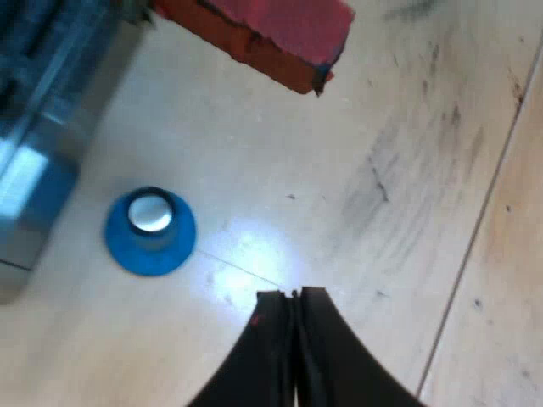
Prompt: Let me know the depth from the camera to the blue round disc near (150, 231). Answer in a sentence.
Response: It's roughly 9.3 in from the lens.

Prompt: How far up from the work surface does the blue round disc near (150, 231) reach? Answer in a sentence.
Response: It stands 2.7 in high.

